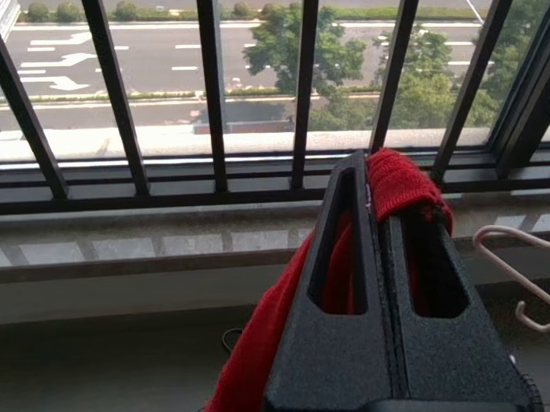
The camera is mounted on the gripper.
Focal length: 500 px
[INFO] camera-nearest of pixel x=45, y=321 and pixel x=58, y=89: Pixel x=58, y=89
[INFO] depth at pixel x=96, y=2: 60.6 cm
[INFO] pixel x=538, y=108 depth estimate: 78.5 cm
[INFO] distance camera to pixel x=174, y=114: 78.3 cm
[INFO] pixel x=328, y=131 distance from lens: 83.2 cm
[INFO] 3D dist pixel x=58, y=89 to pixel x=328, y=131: 41.3 cm
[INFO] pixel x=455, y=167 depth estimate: 92.6 cm
